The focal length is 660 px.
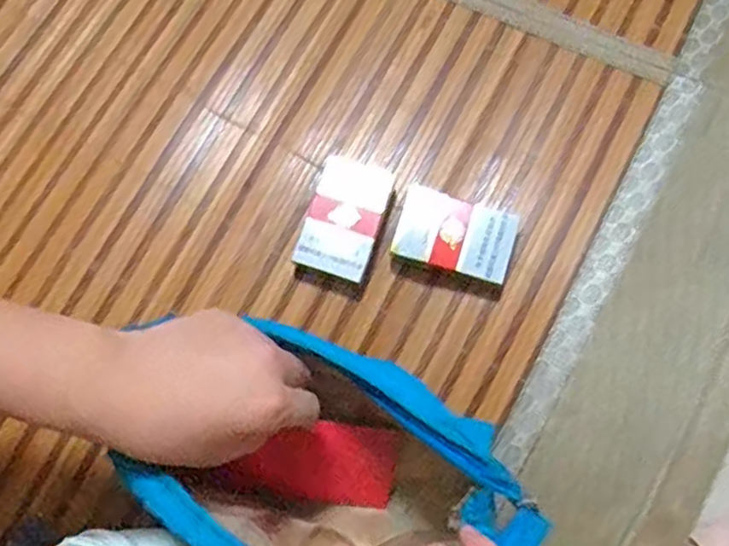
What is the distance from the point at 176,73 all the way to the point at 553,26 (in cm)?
31.0

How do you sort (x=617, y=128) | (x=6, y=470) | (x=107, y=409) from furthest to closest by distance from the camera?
1. (x=617, y=128)
2. (x=6, y=470)
3. (x=107, y=409)

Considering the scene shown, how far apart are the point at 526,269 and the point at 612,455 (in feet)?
0.491

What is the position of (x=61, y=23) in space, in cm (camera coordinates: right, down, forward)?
(-25.7, -21.2, 56.3)

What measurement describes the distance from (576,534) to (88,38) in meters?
0.550

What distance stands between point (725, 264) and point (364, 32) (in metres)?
0.336

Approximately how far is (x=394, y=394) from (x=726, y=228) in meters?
0.314

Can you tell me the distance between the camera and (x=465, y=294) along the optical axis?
19.60 inches

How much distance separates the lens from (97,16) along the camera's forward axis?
56.3cm

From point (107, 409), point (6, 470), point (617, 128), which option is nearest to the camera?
point (107, 409)

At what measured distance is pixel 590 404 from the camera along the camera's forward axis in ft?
1.595

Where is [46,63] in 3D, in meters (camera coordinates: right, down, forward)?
(-0.264, -0.174, 0.551)

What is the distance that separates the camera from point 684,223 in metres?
0.503

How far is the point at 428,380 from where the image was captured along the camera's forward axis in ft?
1.609

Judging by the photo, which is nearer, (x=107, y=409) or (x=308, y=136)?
(x=107, y=409)

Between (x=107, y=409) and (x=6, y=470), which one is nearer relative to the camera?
(x=107, y=409)

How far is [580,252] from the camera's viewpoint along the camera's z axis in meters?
0.499

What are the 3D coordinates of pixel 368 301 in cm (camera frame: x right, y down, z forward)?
(0.3, 2.2, 50.1)

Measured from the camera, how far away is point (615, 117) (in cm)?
52.0

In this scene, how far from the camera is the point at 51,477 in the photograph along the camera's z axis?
18.57 inches

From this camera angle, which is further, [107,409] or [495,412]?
[495,412]

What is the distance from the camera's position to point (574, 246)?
1.642ft

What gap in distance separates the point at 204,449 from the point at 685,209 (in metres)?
0.392
